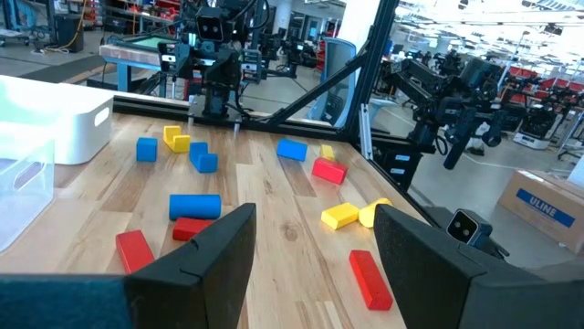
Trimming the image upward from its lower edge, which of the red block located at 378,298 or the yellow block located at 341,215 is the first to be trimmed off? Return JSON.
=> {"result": "the red block"}
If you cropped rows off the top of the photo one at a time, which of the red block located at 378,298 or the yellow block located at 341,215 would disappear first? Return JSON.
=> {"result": "the yellow block"}
